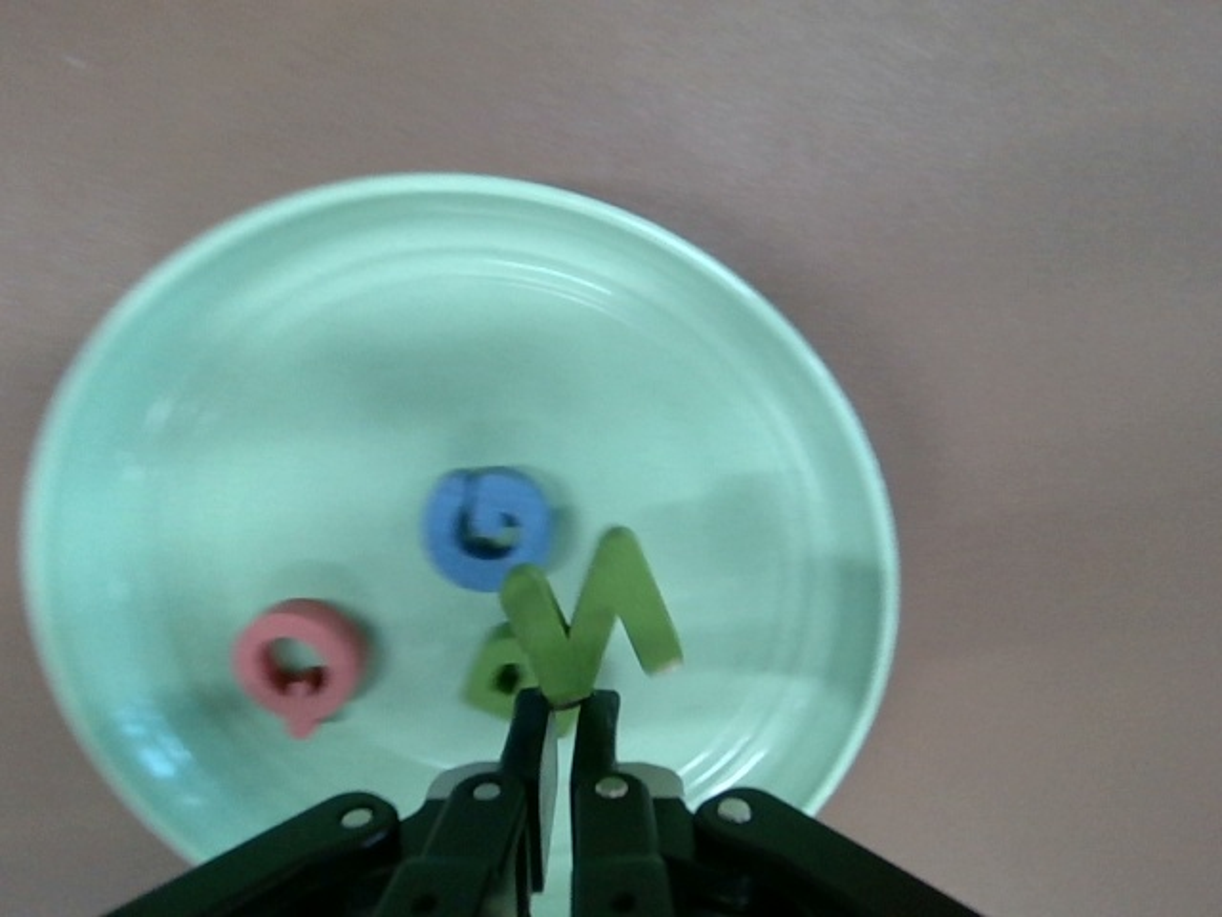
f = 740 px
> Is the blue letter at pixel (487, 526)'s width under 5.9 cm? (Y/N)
Y
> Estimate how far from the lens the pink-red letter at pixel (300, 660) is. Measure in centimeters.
It's about 19.7 cm away.
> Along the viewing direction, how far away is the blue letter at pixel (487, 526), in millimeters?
Estimated at 183 mm.
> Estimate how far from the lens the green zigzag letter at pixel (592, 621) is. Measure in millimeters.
Looks like 159 mm.
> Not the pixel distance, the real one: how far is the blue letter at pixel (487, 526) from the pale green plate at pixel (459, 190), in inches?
Estimated: 3.1 in.
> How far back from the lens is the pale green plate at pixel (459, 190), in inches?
5.6 in or so.
